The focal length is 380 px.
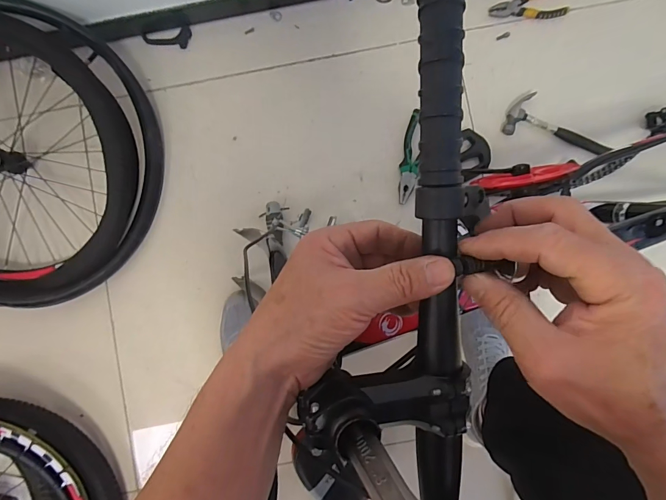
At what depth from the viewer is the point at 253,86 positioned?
2.567 ft

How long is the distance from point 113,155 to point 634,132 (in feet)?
3.32

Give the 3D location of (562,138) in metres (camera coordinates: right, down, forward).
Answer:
(0.449, -0.219, 0.738)

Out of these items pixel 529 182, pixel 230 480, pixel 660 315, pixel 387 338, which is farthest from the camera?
pixel 529 182

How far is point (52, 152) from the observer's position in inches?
30.85

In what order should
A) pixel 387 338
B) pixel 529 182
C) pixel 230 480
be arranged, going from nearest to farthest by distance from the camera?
1. pixel 230 480
2. pixel 387 338
3. pixel 529 182

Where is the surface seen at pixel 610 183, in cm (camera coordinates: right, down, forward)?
(57.2, -13.8, 77.6)

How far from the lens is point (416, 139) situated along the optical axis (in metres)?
0.75

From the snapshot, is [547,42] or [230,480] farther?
[547,42]

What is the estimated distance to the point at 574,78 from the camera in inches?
29.83

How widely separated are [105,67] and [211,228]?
361mm

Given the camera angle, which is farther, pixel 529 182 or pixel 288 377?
pixel 529 182

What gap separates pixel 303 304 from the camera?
8.58 inches

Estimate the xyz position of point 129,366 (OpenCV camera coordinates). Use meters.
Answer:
(-0.441, 0.253, 0.817)

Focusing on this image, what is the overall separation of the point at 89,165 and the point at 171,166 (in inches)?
6.98

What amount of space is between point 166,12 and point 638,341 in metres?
0.93

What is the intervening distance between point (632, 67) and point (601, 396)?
84.1 centimetres

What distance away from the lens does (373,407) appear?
0.780 feet

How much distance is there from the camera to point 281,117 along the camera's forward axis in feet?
2.57

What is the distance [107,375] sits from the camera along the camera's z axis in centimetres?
81.8

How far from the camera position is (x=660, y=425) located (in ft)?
0.58

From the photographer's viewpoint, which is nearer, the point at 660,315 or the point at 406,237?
the point at 660,315

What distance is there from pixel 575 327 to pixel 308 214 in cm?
60.2
